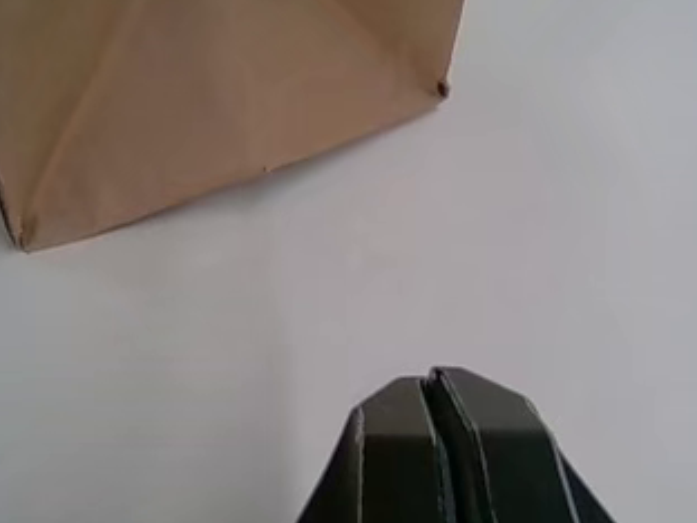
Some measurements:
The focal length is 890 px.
- Now determine: the spot at (291, 182) or the spot at (18, 195), which is farther from the camera?
- Farther: the spot at (291, 182)
- Which object, the spot at (427, 436) or the spot at (345, 204), has more distance to the camera?
- I think the spot at (345, 204).
- Need depth of the spot at (166, 99) from the camera. Answer in centimeters.
- Around 15.4 cm.
- The spot at (271, 132) from the spot at (427, 436), distance (centimeters)?
- Best guess: 9.8 cm.
- what's the gap in depth from the spot at (427, 383) to the spot at (271, 132)
Answer in centimeters.
- Estimated 7.6 cm.
- Based on this photo, what's the distance between the spot at (18, 195) and the spot at (345, 204) (centimeters)?
- Around 5.9 cm, point to point.
